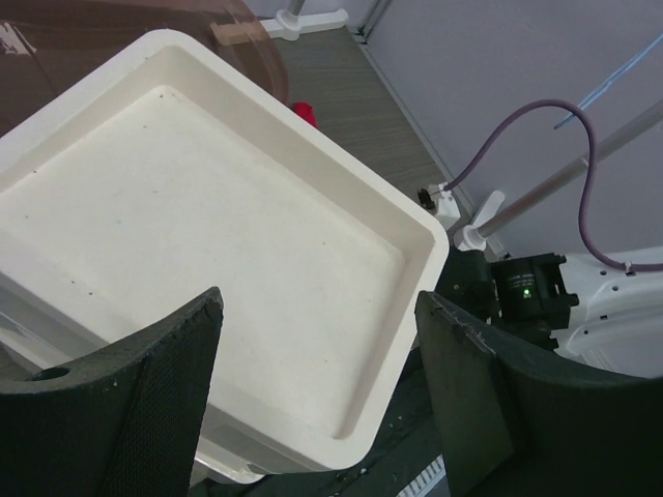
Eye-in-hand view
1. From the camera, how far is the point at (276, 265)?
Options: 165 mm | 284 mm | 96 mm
284 mm
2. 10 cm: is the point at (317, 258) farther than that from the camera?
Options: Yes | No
Yes
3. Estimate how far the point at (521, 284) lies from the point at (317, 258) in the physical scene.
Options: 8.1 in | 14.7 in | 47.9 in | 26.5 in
8.1 in
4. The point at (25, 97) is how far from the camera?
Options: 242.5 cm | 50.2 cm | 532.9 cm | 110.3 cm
50.2 cm
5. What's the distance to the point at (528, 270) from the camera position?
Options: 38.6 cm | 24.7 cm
38.6 cm
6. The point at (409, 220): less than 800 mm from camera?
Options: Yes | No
Yes
